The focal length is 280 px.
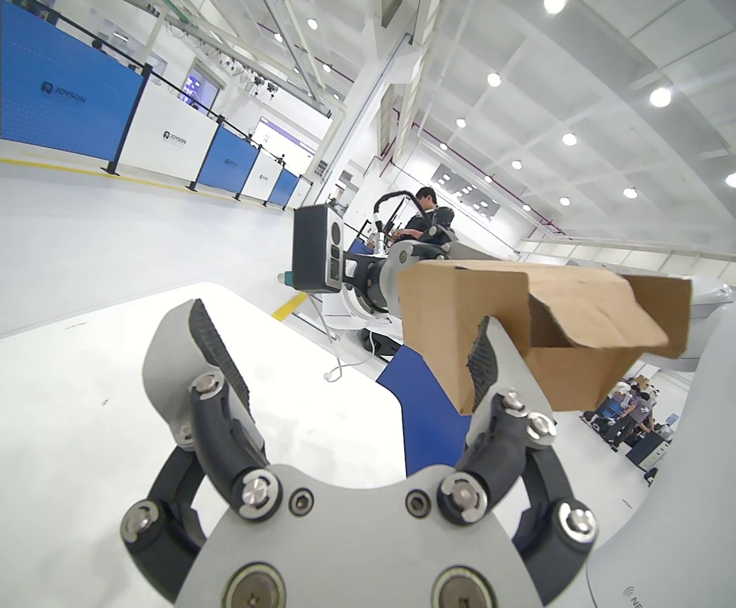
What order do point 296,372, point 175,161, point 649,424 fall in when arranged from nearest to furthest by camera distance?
point 296,372
point 175,161
point 649,424

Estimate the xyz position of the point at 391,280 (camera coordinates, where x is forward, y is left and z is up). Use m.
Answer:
(0.265, -0.032, 0.030)

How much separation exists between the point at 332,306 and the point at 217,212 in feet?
13.700

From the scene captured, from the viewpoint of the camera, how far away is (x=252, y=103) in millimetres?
5866

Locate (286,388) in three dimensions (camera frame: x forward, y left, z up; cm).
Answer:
(52.8, 13.9, -14.7)

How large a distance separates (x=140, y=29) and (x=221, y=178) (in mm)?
2693

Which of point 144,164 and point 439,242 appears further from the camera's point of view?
point 144,164

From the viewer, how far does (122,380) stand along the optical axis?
0.352m

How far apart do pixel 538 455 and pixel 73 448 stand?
1.311 feet

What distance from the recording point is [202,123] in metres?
3.444

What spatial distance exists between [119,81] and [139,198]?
1055mm

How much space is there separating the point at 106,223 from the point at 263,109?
5647 millimetres

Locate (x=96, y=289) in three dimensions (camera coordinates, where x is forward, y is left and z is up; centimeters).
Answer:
(140.2, 140.3, 12.1)

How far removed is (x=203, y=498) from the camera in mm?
291

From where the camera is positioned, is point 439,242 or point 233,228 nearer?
point 439,242

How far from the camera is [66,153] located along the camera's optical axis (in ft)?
8.179

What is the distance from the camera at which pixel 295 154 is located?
641.0cm

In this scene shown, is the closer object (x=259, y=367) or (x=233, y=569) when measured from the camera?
(x=233, y=569)

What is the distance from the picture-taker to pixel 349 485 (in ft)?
1.372

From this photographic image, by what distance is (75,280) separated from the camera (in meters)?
1.359

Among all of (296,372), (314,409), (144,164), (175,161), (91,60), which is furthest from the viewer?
(175,161)

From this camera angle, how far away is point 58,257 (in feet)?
4.635

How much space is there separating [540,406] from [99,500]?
368 millimetres
